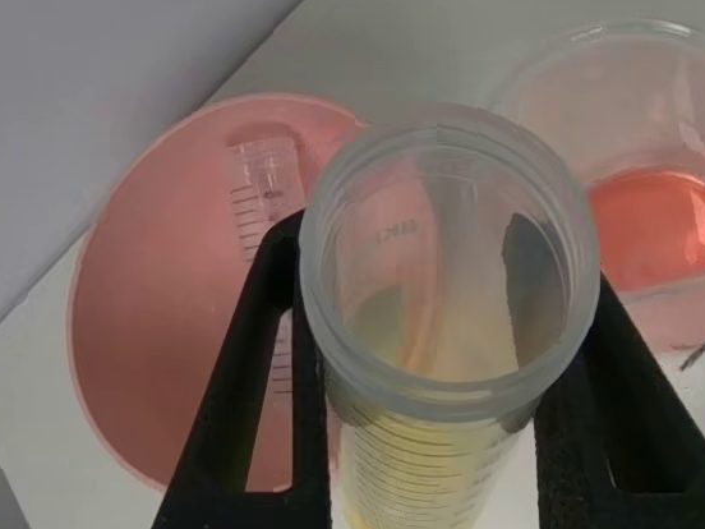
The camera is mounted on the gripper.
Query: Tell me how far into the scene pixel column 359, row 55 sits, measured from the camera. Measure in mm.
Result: 388 millimetres
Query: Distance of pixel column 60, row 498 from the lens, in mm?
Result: 395 millimetres
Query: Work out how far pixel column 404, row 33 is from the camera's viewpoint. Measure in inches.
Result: 15.0 inches
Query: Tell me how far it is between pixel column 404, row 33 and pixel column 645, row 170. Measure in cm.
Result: 13.0 centimetres
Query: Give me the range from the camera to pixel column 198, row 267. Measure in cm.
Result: 35.5 centimetres
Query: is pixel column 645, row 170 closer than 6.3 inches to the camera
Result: No
